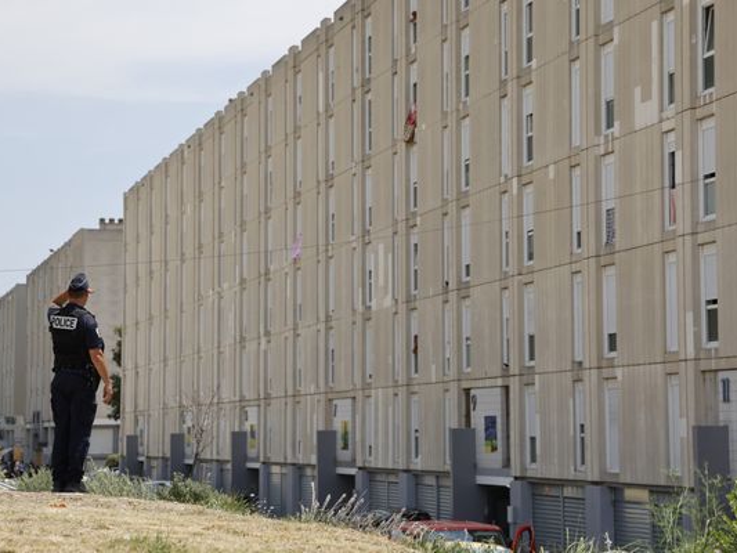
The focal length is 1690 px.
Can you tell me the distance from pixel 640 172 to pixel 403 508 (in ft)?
54.0

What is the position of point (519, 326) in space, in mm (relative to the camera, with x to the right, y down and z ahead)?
(3669, 1229, 41261)

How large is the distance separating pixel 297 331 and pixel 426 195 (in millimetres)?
14491

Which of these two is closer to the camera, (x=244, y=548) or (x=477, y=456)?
(x=244, y=548)

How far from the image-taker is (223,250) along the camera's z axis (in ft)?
234

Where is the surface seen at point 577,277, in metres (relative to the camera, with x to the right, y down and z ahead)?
(4.73, 0.02, 38.42)

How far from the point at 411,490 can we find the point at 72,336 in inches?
1210

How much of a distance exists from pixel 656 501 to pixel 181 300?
46501mm

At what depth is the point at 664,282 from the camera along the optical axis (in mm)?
34392

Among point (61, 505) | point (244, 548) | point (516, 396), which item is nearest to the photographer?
point (244, 548)

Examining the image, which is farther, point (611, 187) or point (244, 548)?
point (611, 187)

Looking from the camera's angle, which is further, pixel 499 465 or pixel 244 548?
pixel 499 465

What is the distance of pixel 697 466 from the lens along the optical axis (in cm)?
3158

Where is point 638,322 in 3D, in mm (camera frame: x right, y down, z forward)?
(5619, 965, 35329)

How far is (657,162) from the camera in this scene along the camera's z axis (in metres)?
34.5

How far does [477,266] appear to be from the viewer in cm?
4413

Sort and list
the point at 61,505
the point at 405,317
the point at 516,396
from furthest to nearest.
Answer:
the point at 405,317
the point at 516,396
the point at 61,505

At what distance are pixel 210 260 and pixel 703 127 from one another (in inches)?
1661

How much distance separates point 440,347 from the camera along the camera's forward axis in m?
46.9

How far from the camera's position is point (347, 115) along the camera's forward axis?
5569cm

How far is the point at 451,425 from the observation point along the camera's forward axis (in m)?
46.0

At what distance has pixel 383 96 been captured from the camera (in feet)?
171

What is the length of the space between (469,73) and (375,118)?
811cm
